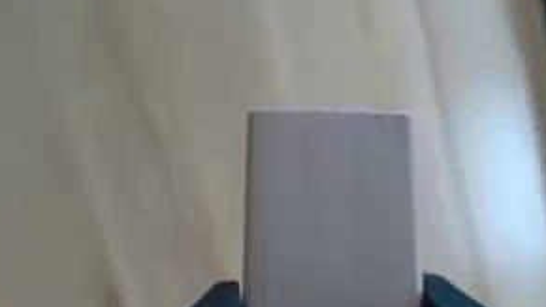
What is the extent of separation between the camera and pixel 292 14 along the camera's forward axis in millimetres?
272

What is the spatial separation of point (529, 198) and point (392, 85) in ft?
0.38

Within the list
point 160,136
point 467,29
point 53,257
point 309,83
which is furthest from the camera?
point 467,29

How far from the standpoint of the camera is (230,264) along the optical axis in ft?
0.82

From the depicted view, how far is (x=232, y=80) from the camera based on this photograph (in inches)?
10.06

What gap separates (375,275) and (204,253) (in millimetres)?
154

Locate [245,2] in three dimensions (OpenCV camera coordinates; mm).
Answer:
(-11, -62, 261)

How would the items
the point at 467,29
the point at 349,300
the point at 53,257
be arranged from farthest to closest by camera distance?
the point at 467,29, the point at 53,257, the point at 349,300

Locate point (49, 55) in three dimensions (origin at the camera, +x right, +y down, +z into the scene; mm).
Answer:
(-79, -35, 219)

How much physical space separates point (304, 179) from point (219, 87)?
0.513 ft

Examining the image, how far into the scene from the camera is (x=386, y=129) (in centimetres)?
10.7

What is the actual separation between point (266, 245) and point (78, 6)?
0.16 meters

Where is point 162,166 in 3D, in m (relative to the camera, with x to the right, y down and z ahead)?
(-0.043, 0.005, 0.238)

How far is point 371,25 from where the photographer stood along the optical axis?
0.29m

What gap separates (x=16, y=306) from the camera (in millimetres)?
207

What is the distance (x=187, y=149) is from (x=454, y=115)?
0.489 feet

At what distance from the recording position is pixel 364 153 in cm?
10.4

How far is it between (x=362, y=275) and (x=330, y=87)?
0.19m

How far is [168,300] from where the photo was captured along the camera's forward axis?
235 mm

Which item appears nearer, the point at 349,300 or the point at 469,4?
the point at 349,300

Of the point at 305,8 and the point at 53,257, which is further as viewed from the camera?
the point at 305,8

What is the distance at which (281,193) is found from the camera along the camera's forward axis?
0.10 meters

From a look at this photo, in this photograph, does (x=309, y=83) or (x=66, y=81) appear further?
(x=309, y=83)
